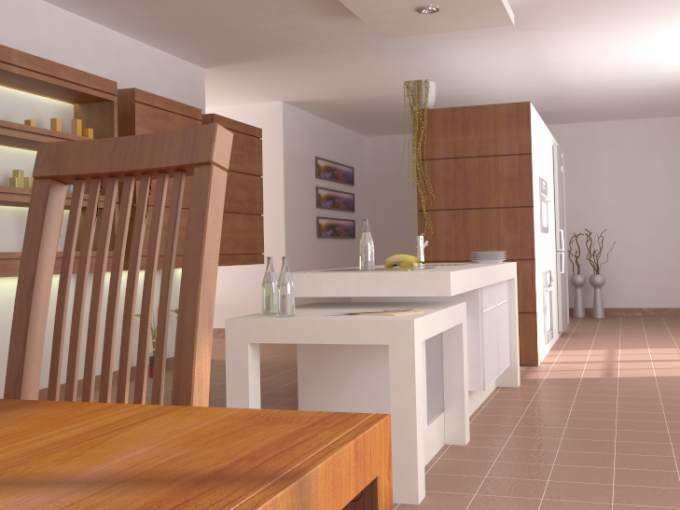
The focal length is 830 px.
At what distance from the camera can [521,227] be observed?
6.23 m

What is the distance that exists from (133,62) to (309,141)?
3556 mm

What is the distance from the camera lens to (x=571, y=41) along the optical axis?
637 cm

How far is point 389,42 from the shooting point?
631 centimetres

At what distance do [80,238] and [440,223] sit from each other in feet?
8.81

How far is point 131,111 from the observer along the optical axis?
5443 mm

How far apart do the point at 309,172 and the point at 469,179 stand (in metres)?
3.38

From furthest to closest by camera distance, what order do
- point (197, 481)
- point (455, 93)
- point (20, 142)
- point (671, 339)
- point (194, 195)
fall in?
point (455, 93), point (671, 339), point (20, 142), point (194, 195), point (197, 481)

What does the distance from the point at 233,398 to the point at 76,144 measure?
206 centimetres

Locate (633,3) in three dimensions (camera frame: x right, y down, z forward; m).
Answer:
(1.95, -1.67, 5.38)

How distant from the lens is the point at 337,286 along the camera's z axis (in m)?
3.52

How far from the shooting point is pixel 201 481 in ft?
1.82

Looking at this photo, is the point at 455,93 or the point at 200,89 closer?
the point at 200,89

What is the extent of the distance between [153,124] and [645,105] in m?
6.14

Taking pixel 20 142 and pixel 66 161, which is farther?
pixel 20 142

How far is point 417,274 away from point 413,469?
82 cm

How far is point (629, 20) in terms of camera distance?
5.81 meters

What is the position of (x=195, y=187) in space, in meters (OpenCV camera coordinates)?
(-0.19, -0.09, 1.08)

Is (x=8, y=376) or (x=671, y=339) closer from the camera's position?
(x=8, y=376)

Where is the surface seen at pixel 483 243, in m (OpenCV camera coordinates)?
(1.10, -0.09, 6.33)

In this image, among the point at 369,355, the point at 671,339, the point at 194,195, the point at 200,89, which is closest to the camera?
the point at 194,195

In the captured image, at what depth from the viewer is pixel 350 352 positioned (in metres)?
3.50

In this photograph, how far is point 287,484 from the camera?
21.3 inches
